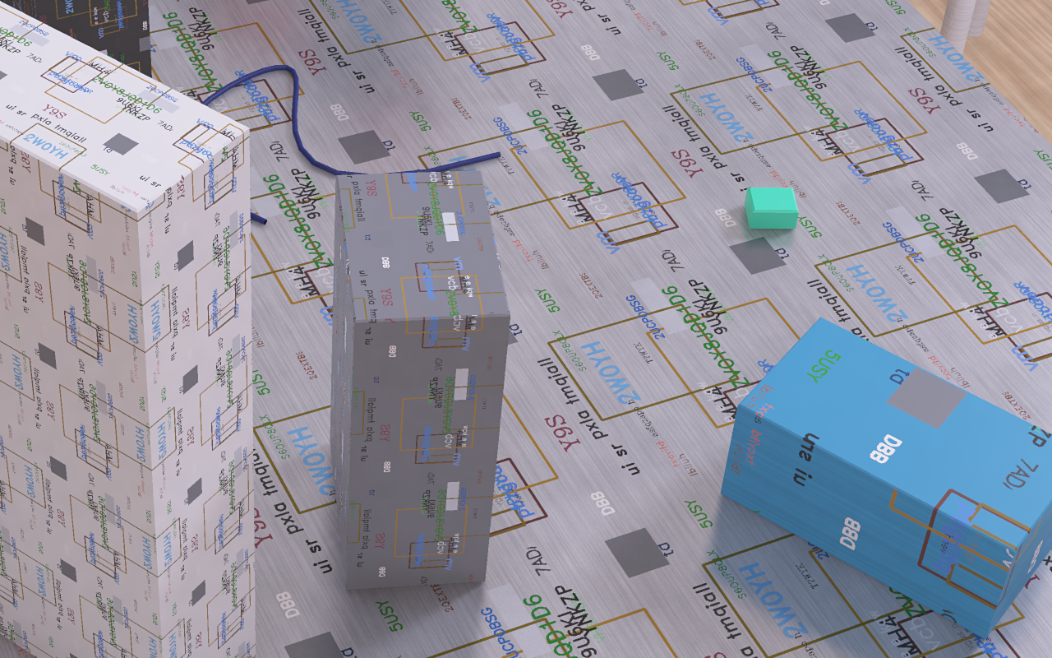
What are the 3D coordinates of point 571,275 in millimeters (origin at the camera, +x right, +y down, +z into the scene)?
(23, -27, 1151)

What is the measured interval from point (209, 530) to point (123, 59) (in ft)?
1.027

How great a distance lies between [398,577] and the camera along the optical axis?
3.244 feet

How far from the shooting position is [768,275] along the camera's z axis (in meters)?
1.163

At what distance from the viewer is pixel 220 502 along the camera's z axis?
2.853 ft

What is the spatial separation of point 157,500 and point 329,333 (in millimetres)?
291

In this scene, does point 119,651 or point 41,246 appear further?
point 119,651

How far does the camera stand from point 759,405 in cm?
100.8

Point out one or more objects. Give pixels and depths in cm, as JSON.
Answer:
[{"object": "box", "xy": [896, 474], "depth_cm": 98.3}]

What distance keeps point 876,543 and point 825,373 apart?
81 mm

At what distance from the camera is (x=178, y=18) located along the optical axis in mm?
1286

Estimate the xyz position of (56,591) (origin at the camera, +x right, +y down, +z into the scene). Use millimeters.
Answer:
(-189, 106, 907)

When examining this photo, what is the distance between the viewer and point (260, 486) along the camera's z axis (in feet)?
3.382

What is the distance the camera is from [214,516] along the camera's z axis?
87.1 cm

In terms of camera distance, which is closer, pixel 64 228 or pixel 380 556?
pixel 64 228

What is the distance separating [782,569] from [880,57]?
40.5cm

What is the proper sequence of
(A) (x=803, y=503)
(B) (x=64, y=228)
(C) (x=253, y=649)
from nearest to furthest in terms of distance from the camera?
(B) (x=64, y=228) → (C) (x=253, y=649) → (A) (x=803, y=503)

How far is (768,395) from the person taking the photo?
39.89 inches
